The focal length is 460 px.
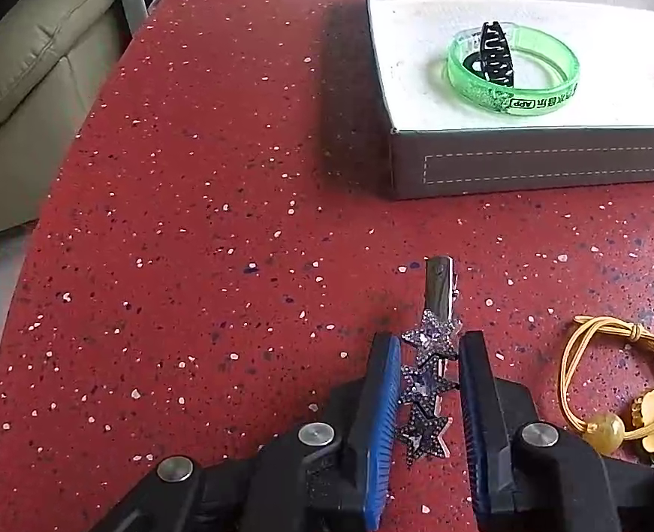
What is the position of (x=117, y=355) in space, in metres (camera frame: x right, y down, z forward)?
(-0.086, 0.036, 0.172)

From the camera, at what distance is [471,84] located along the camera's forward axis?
210mm

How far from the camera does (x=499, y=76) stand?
21.0cm

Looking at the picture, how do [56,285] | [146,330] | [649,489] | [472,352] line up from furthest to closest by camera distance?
[56,285] → [146,330] → [472,352] → [649,489]

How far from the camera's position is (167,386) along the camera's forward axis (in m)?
0.161

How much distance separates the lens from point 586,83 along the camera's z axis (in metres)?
0.220

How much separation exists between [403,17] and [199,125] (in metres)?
0.158

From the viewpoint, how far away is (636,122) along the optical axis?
196mm

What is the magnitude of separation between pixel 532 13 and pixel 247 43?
0.681ft

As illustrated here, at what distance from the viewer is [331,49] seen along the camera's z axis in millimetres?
272

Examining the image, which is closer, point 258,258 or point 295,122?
point 258,258

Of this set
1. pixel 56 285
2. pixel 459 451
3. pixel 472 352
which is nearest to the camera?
pixel 472 352

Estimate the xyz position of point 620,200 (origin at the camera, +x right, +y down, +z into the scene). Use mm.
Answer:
(130, -28, 175)

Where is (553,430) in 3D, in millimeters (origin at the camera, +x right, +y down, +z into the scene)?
(40, 31, 74)

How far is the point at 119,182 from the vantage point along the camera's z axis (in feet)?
0.752

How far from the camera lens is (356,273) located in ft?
0.575

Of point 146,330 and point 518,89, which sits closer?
point 146,330

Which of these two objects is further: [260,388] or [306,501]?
[260,388]

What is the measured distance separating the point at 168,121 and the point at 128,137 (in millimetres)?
26

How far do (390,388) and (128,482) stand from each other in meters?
0.110

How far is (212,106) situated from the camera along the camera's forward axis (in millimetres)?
254

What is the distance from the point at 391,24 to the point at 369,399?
0.881 ft

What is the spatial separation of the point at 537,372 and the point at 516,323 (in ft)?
0.065
